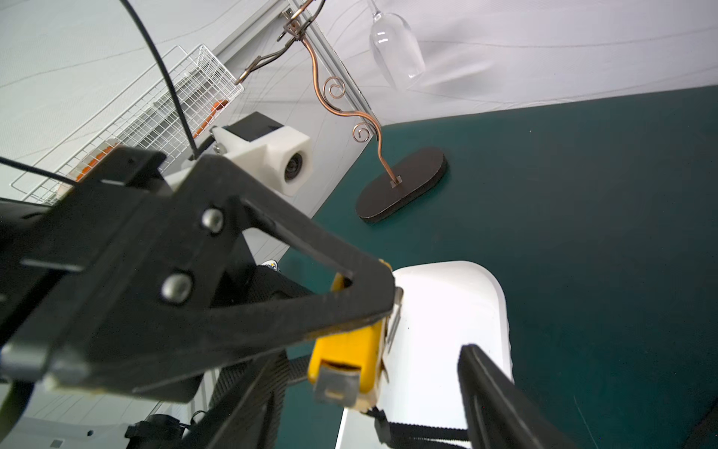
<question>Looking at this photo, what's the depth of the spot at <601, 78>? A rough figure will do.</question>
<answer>The spot at <601, 78> sits about 0.38 metres away.</answer>
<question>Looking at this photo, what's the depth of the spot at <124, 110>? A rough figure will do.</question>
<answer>The spot at <124, 110> sits about 0.45 metres away.</answer>
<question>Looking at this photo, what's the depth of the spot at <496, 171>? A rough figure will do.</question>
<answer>The spot at <496, 171> sits about 0.44 metres away.</answer>
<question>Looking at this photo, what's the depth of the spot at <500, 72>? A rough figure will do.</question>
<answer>The spot at <500, 72> sits about 0.46 metres away.</answer>
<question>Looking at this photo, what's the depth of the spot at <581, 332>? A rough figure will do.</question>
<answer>The spot at <581, 332> sits about 0.25 metres away.</answer>
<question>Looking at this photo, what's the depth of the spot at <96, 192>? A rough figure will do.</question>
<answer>The spot at <96, 192> sits about 0.08 metres away.</answer>
